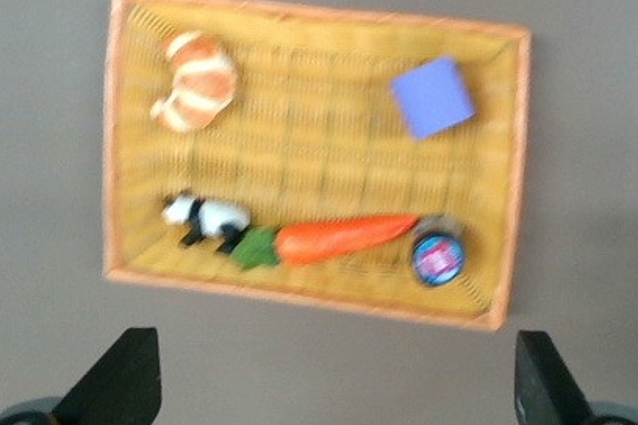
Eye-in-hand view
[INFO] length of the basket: 401mm
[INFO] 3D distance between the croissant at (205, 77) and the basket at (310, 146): 126mm
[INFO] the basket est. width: 279mm
